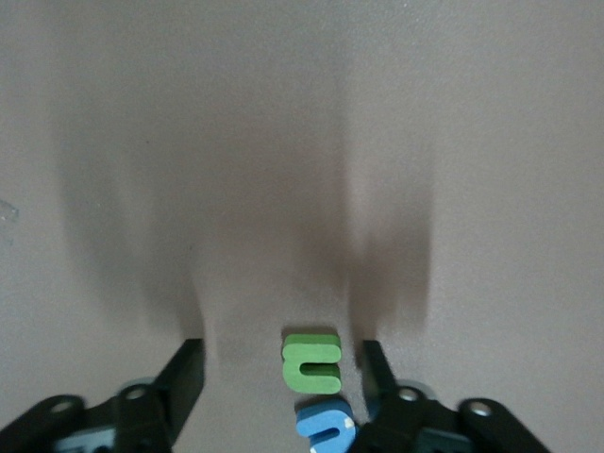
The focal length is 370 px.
Prompt: In the end effector's frame, where vertically is the green letter compared with the gripper's line of pointing (centimetres)?
Response: Go 0.9 centimetres up.

Prompt: need to line the fingers up with the green letter, which way, left or right?
Response: Right.

